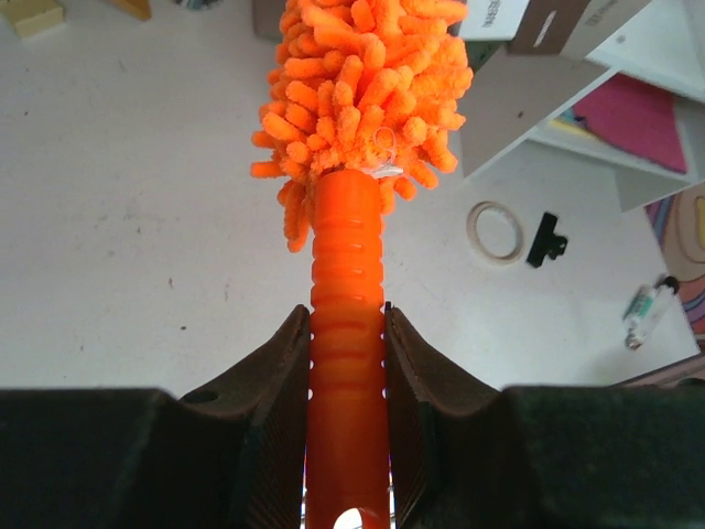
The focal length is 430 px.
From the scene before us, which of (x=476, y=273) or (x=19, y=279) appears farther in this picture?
(x=476, y=273)

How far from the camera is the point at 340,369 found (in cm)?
12.4

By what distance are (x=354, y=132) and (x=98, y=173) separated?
39.9 cm

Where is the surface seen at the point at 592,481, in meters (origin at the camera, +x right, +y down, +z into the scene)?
(0.017, 0.015, 0.031)

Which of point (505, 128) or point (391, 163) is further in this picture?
point (505, 128)

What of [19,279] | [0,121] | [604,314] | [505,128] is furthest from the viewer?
[604,314]

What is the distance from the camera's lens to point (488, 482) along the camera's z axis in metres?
0.045

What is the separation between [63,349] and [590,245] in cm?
70.9

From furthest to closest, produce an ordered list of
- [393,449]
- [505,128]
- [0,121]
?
[505,128], [0,121], [393,449]

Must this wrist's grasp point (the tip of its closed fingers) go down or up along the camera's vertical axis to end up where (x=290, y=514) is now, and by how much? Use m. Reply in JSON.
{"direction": "down", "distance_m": 0.032}

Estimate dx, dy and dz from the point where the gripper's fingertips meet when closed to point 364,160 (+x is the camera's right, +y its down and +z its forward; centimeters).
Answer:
(0.6, -5.4, 0.0)

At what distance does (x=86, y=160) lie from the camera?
0.442m

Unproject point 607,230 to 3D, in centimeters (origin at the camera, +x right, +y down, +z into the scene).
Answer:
(41.6, -5.4, 70.1)

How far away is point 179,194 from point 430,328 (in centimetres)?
32.9

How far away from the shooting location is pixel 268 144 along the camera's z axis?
0.557 feet

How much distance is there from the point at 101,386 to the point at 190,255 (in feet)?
0.485

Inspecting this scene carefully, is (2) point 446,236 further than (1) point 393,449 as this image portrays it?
Yes

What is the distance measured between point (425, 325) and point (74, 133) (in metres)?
0.442

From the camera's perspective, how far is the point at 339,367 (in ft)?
0.407

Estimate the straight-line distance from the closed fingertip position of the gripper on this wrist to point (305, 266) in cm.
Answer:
35.2

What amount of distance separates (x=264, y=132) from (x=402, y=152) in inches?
2.14

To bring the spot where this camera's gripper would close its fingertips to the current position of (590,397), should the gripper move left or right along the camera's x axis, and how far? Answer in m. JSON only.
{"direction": "right", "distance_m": 0.021}

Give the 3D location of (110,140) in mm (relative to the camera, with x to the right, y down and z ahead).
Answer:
(-257, -131, 455)

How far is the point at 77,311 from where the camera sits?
40.2 cm

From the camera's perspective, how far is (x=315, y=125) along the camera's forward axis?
0.157m

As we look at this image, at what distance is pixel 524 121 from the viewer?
0.514m

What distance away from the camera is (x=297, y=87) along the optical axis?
153mm
